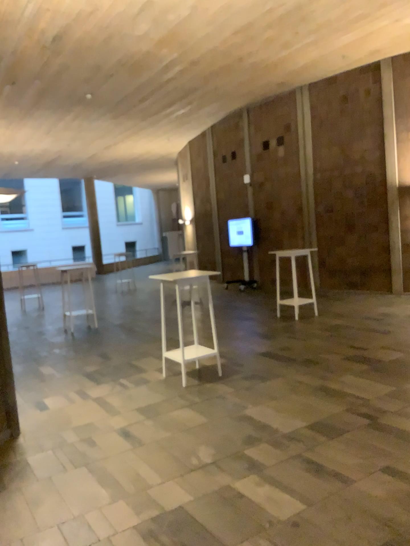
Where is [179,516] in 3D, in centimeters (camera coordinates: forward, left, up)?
(263, 14, -143)

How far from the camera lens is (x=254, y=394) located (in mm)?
4410

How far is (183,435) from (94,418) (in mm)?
976

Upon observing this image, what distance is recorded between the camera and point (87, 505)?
283 cm

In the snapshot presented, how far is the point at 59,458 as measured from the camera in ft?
11.4

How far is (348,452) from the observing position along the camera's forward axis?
319cm

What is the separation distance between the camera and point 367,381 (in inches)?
178

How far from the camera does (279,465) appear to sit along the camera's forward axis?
3090 mm

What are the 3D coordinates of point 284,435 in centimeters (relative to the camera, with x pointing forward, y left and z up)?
(351, -61, -129)

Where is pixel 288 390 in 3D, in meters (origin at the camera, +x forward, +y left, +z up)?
(4.45, -0.81, -1.19)

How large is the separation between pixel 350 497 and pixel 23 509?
1.98 meters

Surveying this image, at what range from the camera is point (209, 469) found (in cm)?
312

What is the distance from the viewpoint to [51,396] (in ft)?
15.8

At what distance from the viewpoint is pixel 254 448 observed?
11.0ft
